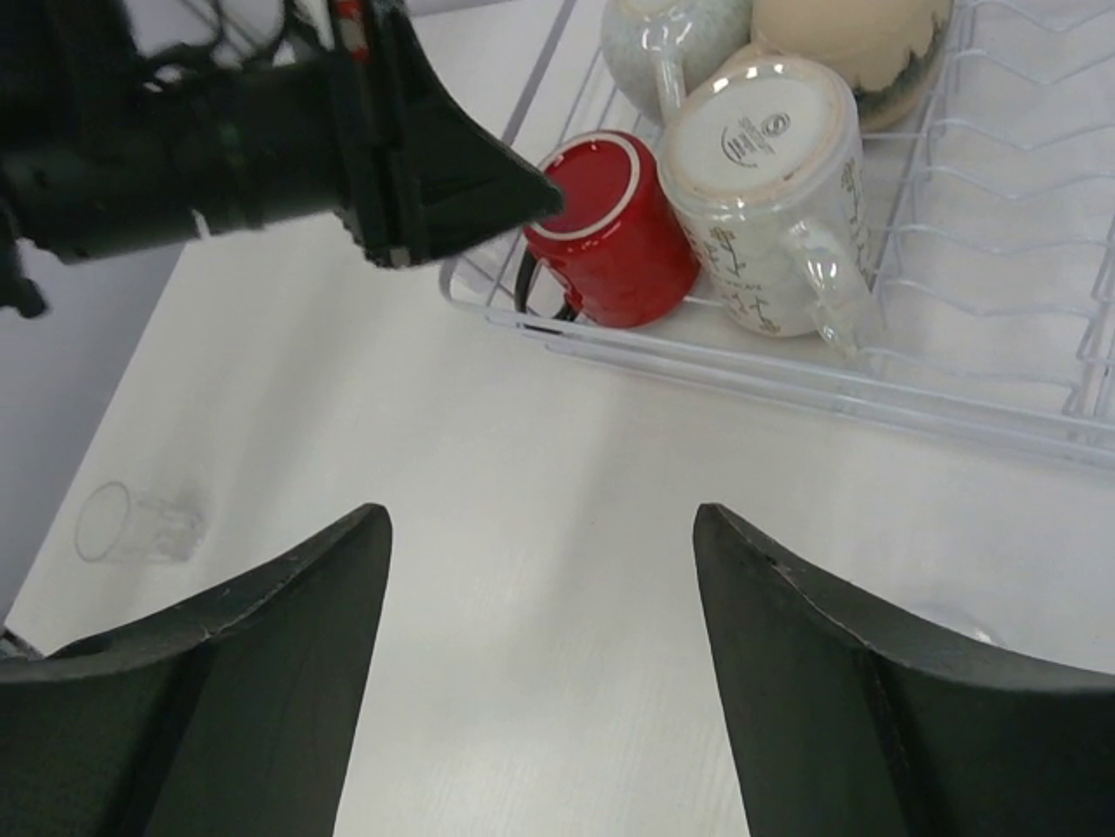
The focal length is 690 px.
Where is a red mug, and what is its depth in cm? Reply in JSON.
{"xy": [617, 251], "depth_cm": 36.7}
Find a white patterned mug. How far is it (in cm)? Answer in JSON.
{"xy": [760, 166], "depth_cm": 28.6}
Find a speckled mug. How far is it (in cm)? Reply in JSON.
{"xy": [664, 44], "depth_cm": 38.9}
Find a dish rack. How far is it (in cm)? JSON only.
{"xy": [993, 183], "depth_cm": 38.0}
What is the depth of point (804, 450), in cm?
37.7
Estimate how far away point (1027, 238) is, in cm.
36.2
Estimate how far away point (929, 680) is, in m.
0.060
